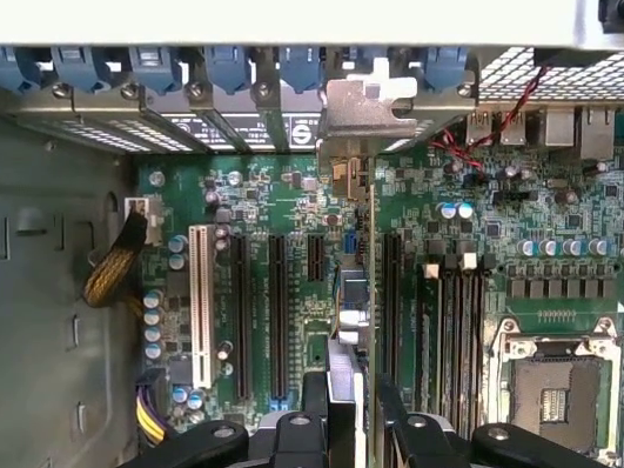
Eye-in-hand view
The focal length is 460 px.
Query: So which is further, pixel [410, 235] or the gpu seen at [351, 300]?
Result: pixel [410, 235]
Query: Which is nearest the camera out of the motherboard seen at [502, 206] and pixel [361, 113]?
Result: pixel [361, 113]
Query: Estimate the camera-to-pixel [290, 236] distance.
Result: around 9.9 inches
